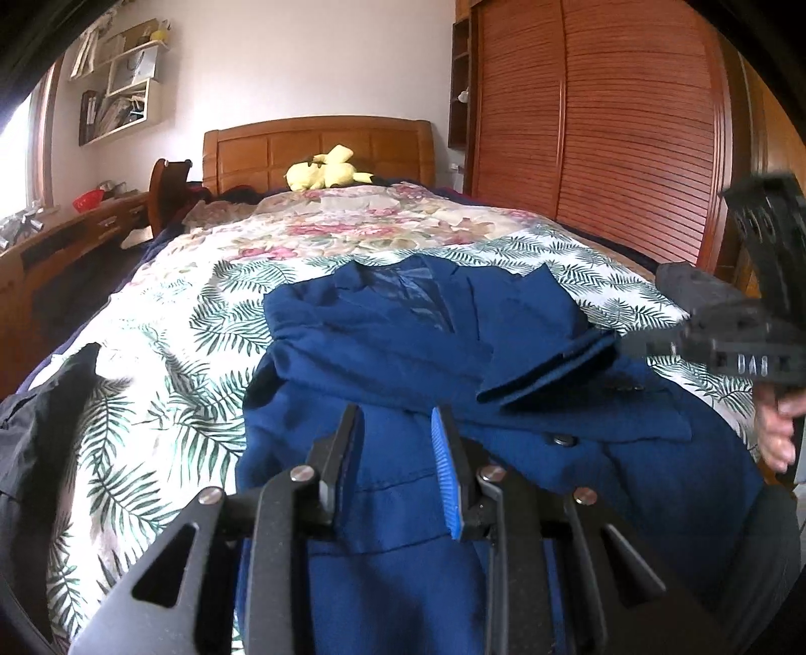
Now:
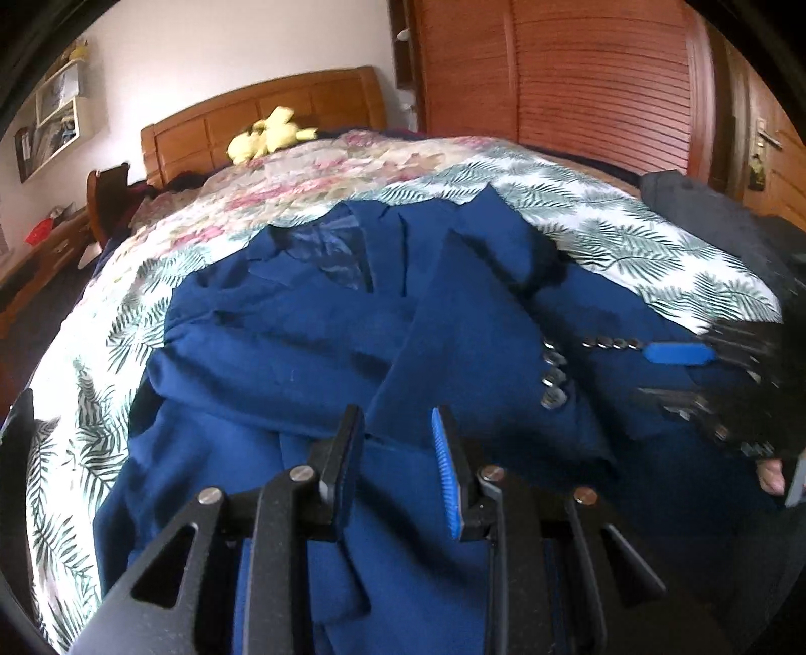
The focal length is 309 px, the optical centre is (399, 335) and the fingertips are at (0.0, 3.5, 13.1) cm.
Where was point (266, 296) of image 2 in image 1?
[363, 321]
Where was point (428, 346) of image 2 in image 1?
[506, 380]
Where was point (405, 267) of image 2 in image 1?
[476, 319]
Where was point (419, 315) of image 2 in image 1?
[496, 357]
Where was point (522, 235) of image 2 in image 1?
[567, 308]
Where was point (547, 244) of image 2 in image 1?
[582, 317]
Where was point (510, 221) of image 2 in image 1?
[560, 297]
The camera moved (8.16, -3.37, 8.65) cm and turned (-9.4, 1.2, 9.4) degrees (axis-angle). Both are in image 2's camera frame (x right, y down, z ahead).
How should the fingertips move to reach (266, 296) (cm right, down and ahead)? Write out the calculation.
Match in image 1: (363, 321)
Lens distortion: too large to triangulate
Estimated depth ≈ 30.1 cm
Right of the camera ≈ -13.9 cm
Down from the camera ≈ -4.0 cm
From the fingertips = (right, down, depth) − fingertips = (-13.9, -4.0, 30.1) − (0.0, 3.5, 13.1) = (-13.9, -7.5, 17.0) cm
Between the fingers? no
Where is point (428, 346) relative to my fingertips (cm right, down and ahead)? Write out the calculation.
Match in image 1: (506, 380)
Lens distortion: too large to triangulate
Estimated depth ≈ 18.2 cm
Right of the camera = (x − centre x) × depth / focal length = (428 − 399) × 18.2 / 309 = 1.7 cm
Down from the camera = (y − centre y) × depth / focal length = (346 − 335) × 18.2 / 309 = 0.6 cm
From the fingertips = (right, down, depth) − fingertips = (1.7, 0.6, 18.2) − (0.0, 3.5, 13.1) = (1.7, -2.9, 5.1) cm
Between the fingers? no
